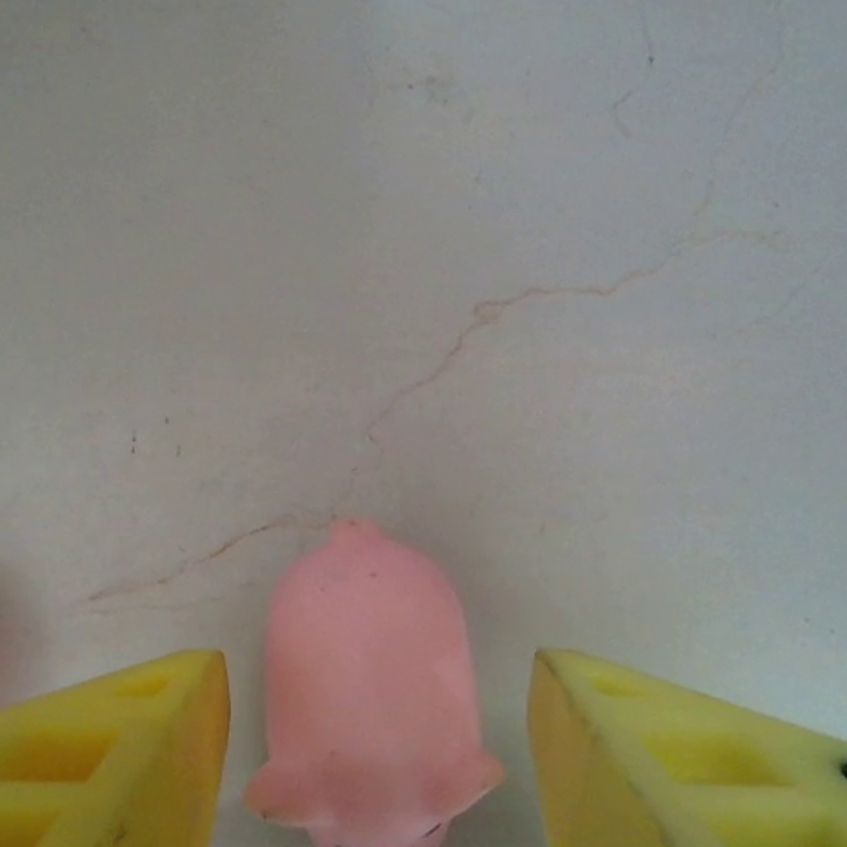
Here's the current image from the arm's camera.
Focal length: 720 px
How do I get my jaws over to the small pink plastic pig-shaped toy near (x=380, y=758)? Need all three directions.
left: 0.0 inches / down: 0.1 inches / back: 0.3 inches
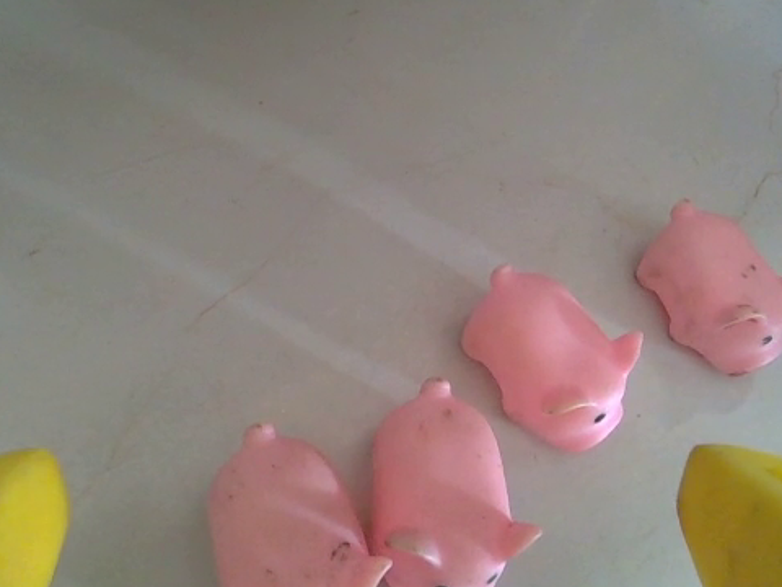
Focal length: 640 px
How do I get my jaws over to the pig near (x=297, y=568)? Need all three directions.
left: 0.5 inches / down: 1.4 inches / forward: 0.5 inches
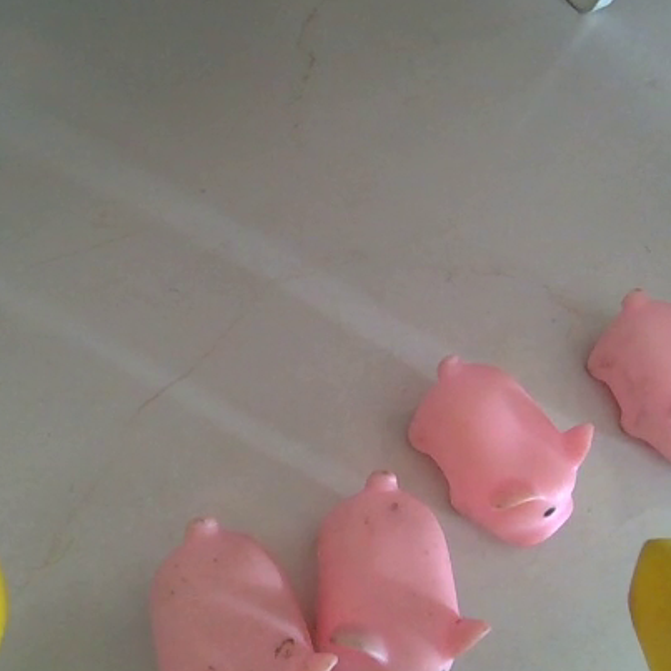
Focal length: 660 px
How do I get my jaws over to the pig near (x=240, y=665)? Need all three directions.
left: 0.5 inches / down: 1.4 inches / forward: 0.5 inches
